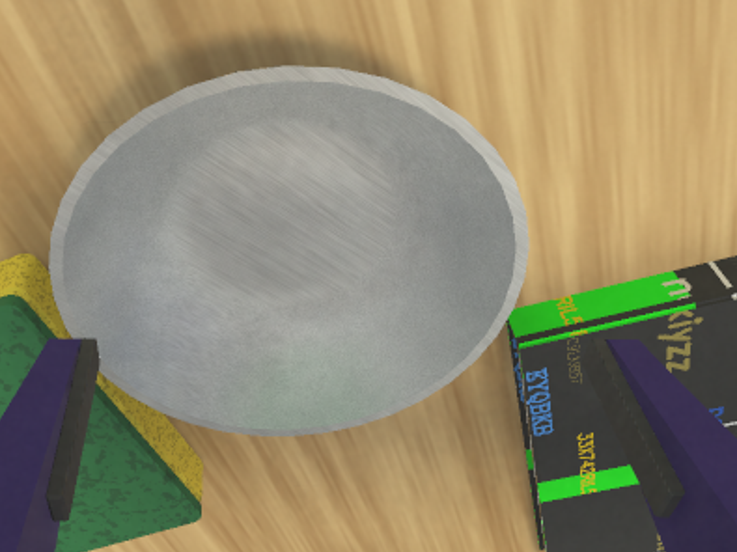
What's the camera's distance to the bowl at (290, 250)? 20.6 cm
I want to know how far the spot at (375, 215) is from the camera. 20.3 cm
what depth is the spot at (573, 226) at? 22.0 cm
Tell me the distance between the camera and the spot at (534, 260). 22.6 cm
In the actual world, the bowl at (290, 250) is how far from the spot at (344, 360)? 3.7 cm
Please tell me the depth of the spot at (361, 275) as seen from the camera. 21.6 cm
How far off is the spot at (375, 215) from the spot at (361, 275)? 2.1 cm
